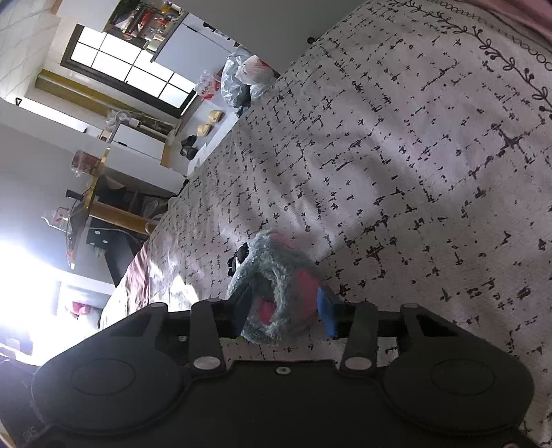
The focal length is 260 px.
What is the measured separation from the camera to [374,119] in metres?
0.228

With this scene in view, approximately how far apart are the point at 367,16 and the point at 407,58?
0.148 metres

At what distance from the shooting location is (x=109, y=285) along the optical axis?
144.4 cm

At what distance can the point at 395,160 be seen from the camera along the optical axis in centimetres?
20.4

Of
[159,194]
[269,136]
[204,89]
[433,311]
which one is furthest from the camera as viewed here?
[204,89]

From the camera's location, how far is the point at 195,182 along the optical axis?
51.5 cm

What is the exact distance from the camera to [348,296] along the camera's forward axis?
20.4cm

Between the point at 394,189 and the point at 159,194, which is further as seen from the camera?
the point at 159,194

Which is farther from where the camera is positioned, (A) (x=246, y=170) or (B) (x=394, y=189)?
(A) (x=246, y=170)

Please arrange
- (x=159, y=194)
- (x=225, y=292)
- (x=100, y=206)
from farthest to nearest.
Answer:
(x=159, y=194)
(x=100, y=206)
(x=225, y=292)

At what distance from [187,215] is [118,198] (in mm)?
1187

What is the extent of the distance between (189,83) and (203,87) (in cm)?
72.6

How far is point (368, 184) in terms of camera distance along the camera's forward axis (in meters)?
0.218

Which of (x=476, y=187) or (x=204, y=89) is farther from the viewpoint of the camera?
(x=204, y=89)

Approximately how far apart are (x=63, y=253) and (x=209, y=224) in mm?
1585

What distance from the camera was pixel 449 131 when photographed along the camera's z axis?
0.166 metres

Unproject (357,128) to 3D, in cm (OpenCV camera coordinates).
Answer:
(7.6, -10.2, 24.4)

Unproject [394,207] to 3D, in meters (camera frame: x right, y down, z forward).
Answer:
(0.089, -0.016, 0.193)

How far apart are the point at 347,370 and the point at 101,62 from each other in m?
3.405

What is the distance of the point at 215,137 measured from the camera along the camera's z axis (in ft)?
5.581

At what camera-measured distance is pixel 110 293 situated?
1542 millimetres

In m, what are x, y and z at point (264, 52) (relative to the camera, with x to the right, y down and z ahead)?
(-0.099, -0.886, 1.077)

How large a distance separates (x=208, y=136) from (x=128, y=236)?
991 millimetres
